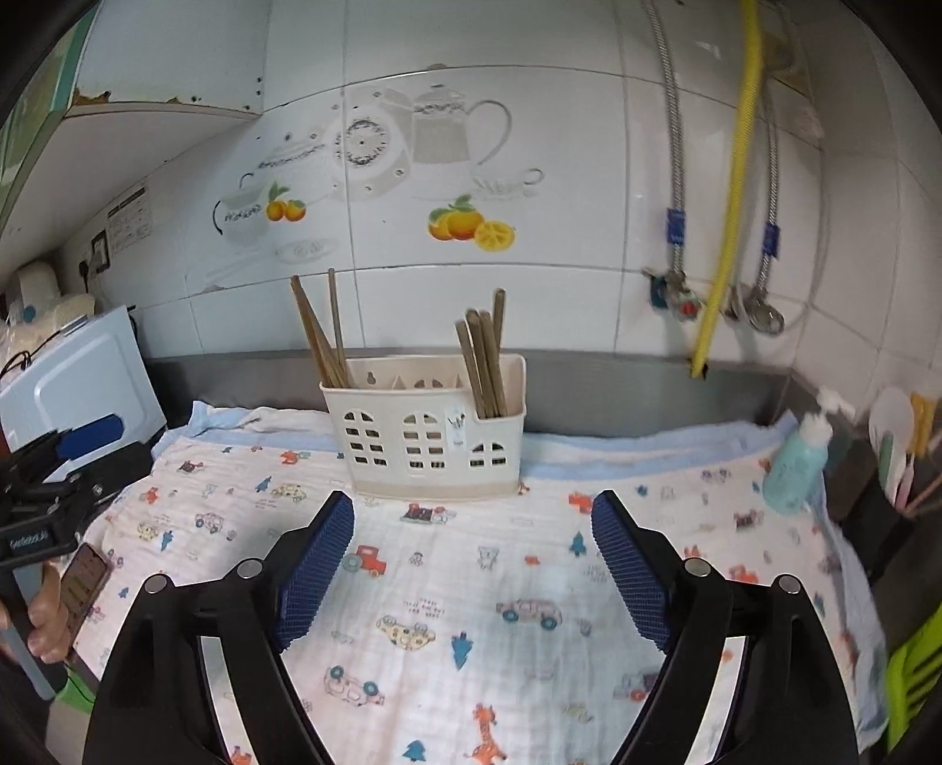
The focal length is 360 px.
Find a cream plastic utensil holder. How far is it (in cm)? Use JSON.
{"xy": [410, 431], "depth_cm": 33.9}
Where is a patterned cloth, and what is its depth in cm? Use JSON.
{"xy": [476, 631], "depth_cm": 25.5}
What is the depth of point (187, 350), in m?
0.513
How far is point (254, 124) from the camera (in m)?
0.315
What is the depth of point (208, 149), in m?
0.327
